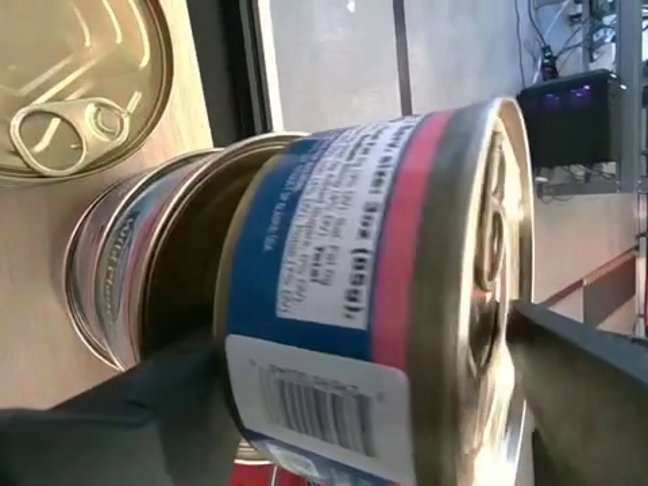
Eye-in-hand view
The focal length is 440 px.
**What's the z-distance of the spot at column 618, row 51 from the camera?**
approx. 223.4 cm

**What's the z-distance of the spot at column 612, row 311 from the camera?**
approx. 374.0 cm

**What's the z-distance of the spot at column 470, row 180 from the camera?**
approx. 6.6 cm

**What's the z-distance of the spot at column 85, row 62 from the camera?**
approx. 13.7 cm

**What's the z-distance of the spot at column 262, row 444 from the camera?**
approx. 8.6 cm

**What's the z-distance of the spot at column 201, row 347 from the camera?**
approx. 7.8 cm

